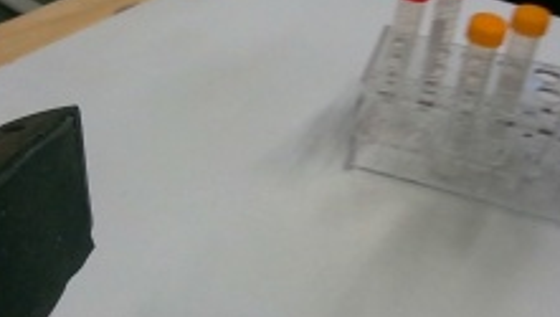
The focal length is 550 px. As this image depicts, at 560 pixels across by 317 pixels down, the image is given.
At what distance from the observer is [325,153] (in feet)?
1.272

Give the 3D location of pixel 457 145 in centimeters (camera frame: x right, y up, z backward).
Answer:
(11.0, 0.8, -33.7)

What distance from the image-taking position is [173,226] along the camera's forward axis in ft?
1.088

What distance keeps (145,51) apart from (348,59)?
0.581ft

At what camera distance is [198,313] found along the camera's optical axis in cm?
29.0

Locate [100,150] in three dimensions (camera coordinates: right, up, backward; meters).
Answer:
(-0.121, 0.006, -0.377)

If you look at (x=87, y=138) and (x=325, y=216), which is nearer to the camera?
(x=325, y=216)

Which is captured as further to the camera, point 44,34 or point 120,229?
point 44,34

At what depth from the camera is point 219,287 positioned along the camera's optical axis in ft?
0.990

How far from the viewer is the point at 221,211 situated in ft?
1.124

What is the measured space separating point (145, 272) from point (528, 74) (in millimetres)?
267

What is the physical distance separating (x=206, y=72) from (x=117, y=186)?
0.141 metres

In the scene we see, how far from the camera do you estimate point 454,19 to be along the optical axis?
13.47 inches

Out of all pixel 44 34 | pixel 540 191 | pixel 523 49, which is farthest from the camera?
pixel 44 34

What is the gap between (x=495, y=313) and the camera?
0.298m

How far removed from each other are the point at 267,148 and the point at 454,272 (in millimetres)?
149

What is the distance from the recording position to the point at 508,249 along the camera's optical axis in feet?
1.084

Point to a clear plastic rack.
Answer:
[485, 148]
